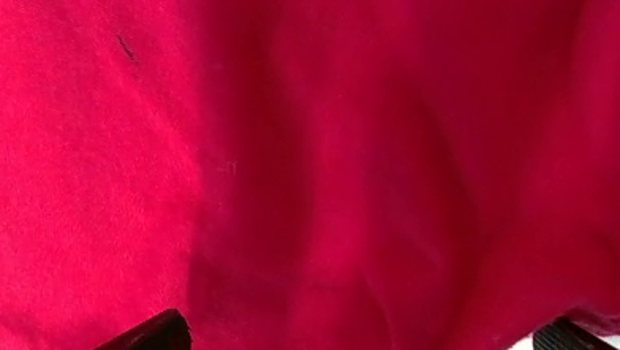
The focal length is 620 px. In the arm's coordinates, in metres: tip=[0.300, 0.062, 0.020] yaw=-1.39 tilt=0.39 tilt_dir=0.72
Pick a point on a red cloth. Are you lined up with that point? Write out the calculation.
Red cloth: pixel (378, 119)
Where the gripper would land: (357, 321)
Offset right in the image ≈ 0.003 m
Offset up in the image ≈ 0.048 m
Image right, in the arm's axes = (cos(yaw), sin(yaw)) = (cos(-1.39), sin(-1.39)) = (0.180, -0.984)
Image up, in the arm's axes = (-sin(yaw), cos(yaw)) = (0.984, 0.180)
Move = offset right · image right + offset up · image up = 0.003 · (0.180, -0.984) + 0.048 · (0.984, 0.180) = (0.048, 0.006) m
Goal = tip + move = (0.300, 0.062) + (0.048, 0.006) = (0.348, 0.068) m
Distance to move = √(0.048² + 0.006²) = 0.048 m
Lined up (within 0.02 m)? 0.048 ≥ 0.02, so no
